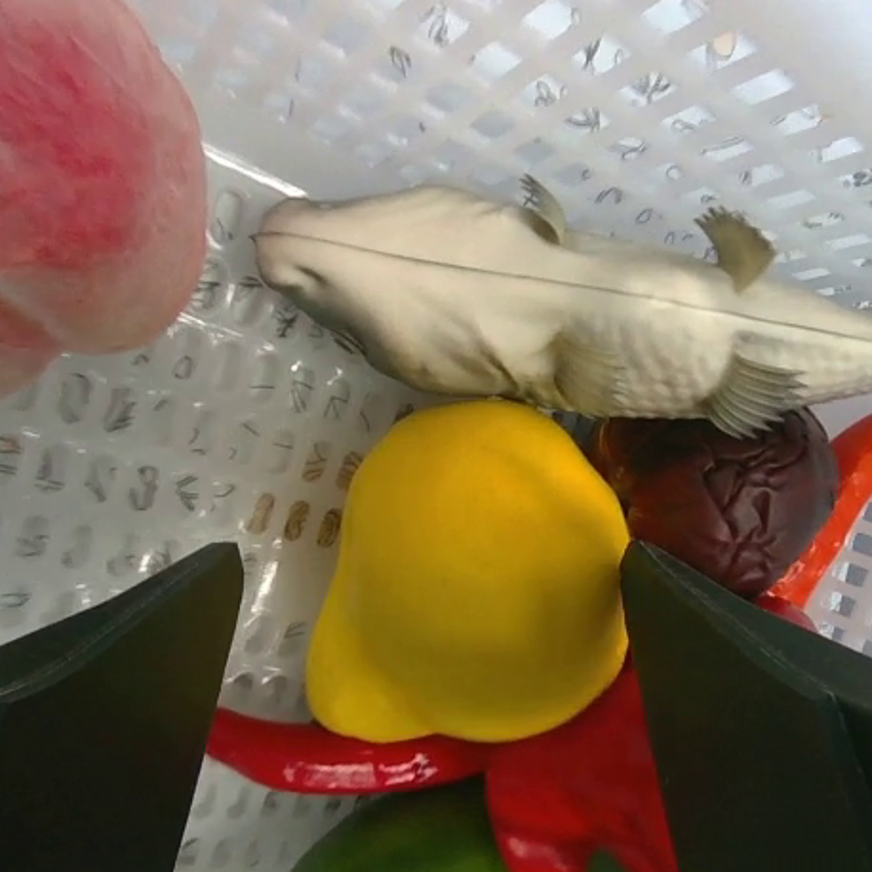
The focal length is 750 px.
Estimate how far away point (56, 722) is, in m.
0.078
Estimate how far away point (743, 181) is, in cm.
13.6
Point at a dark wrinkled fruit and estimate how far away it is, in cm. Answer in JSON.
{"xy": [735, 505], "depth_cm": 17.6}
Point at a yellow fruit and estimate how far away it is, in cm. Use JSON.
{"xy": [469, 623], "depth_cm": 13.9}
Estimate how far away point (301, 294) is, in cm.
15.2
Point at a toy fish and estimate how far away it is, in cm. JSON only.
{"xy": [465, 294], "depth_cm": 14.4}
